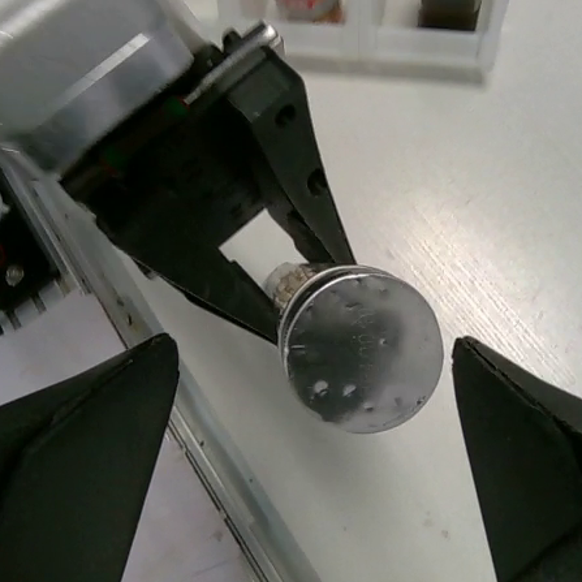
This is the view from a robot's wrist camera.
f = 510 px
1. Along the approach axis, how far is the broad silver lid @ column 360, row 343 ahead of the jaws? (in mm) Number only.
16
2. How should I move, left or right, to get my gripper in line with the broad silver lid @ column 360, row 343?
right
